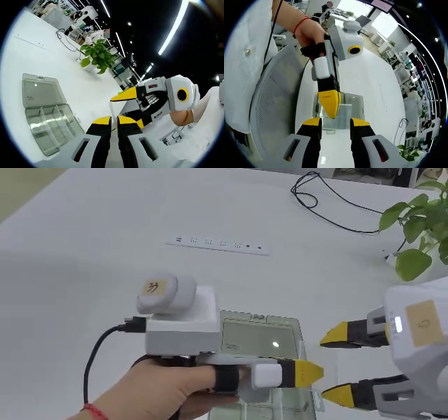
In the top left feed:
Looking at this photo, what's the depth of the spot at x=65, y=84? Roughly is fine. About 31 centimetres.
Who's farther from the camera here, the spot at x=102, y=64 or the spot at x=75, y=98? The spot at x=102, y=64.
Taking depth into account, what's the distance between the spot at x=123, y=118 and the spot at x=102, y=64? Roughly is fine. About 56 centimetres.
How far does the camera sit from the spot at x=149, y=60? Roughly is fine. About 387 centimetres.
